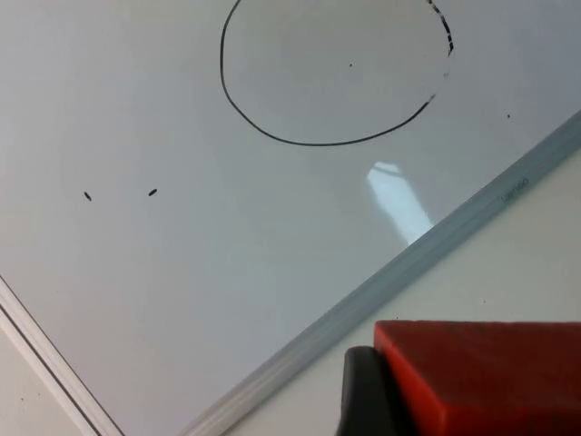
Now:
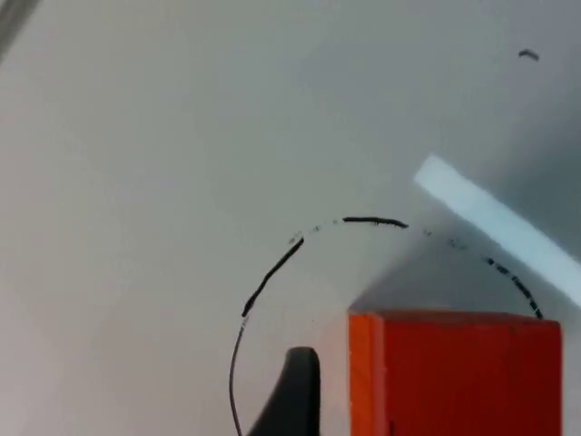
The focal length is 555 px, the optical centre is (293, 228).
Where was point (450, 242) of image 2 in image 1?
out of view
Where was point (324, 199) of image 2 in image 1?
out of view
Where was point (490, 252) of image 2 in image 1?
out of view
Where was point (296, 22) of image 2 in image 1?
out of view
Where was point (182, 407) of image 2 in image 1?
[184, 38]
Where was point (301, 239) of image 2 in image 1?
out of view
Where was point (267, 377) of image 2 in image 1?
[253, 35]
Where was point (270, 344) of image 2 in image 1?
[261, 13]
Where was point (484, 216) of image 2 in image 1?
out of view
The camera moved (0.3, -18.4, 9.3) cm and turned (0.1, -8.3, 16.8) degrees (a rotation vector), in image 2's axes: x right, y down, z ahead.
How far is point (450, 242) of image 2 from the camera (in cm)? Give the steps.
In image 1: out of view, so can't triangulate
Depth by eye ≈ 25.5 cm
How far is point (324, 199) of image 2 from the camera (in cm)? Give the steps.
In image 1: out of view, so can't triangulate
Depth by eye ≈ 26.1 cm
